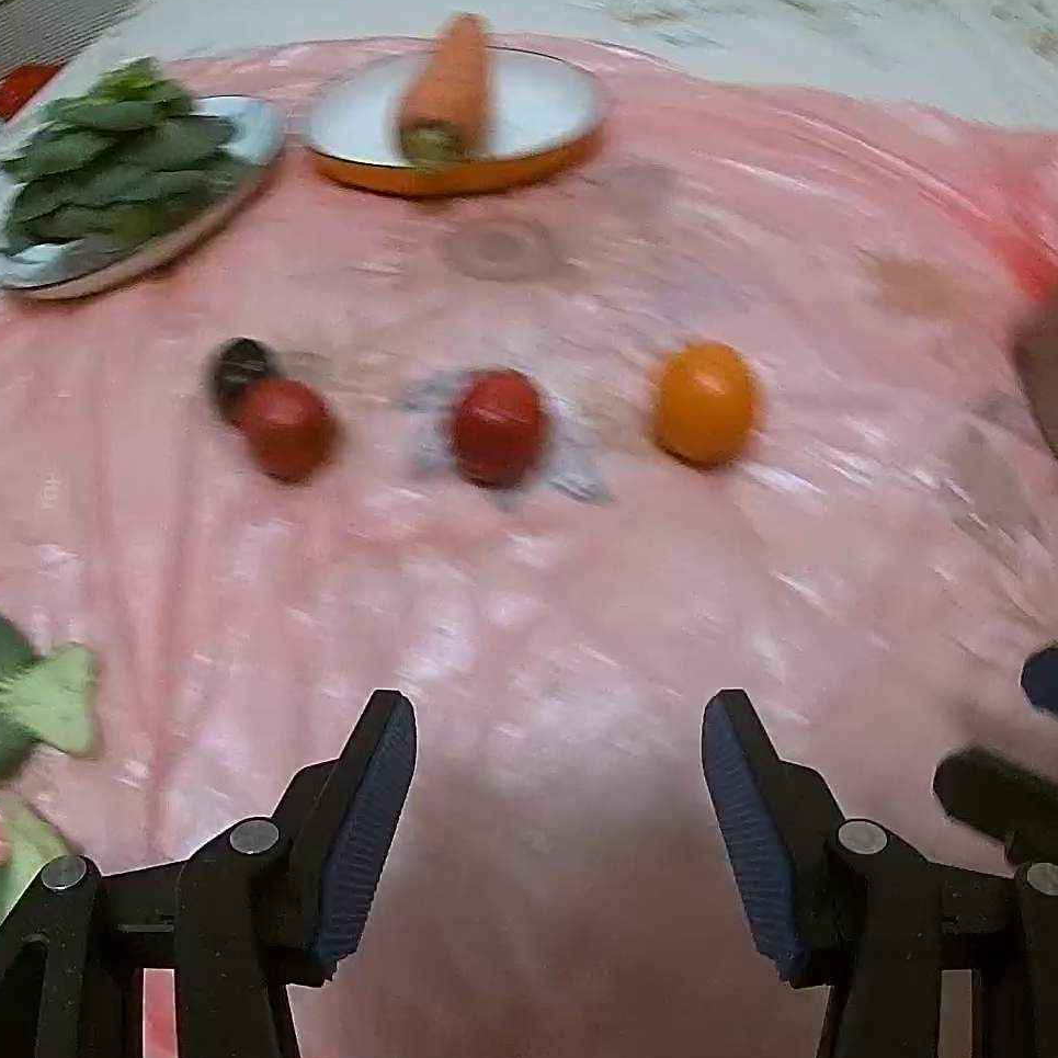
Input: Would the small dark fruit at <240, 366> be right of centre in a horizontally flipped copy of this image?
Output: Yes
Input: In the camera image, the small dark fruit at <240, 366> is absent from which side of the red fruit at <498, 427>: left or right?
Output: Right
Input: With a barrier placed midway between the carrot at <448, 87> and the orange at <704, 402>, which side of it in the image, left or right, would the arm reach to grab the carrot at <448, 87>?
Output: Left
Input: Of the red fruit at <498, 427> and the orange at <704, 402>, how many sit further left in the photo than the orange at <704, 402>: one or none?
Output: One
